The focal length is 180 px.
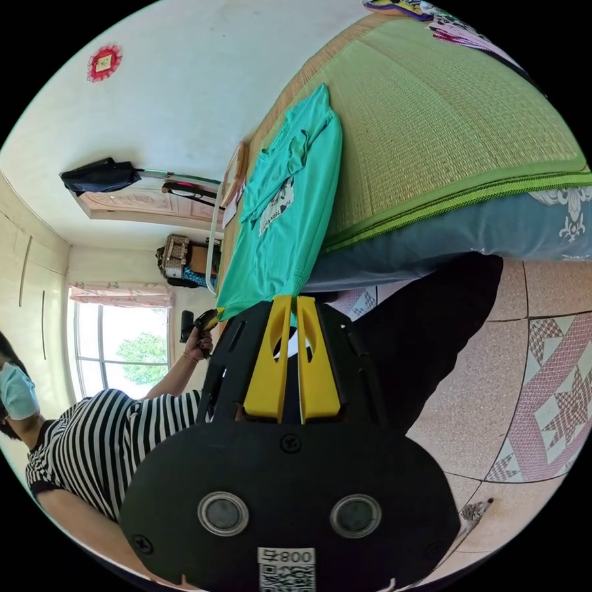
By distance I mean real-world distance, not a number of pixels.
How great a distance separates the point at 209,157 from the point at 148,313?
117.78 inches

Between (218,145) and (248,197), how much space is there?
900 mm

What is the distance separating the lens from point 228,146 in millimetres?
1150

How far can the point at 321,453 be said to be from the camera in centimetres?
4.1

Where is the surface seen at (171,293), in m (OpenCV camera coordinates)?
(-2.267, -0.065, 2.905)

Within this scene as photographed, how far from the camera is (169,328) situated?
2.905 metres

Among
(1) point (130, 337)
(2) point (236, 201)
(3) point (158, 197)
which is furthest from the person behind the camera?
(1) point (130, 337)

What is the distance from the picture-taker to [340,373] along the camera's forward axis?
0.070 m

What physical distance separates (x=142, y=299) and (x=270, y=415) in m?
3.719

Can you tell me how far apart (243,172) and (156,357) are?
142.75 inches

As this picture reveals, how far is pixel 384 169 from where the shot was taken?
0.734ft

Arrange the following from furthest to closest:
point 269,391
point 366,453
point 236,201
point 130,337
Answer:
point 130,337 > point 236,201 > point 269,391 > point 366,453

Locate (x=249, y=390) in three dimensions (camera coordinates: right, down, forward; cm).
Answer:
(-1.8, 3.6, 6.3)

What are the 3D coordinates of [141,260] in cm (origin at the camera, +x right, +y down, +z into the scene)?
(-283.6, -69.3, 264.0)

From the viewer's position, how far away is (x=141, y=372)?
8.735 ft

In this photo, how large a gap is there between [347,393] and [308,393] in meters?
0.015

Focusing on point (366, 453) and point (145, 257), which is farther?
point (145, 257)

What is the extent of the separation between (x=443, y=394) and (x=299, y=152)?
1126mm

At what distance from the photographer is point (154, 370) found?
9.226 feet

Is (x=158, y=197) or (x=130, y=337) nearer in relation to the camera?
(x=158, y=197)

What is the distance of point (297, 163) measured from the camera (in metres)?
0.425

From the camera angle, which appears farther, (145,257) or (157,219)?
(145,257)

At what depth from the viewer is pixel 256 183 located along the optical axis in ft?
2.331
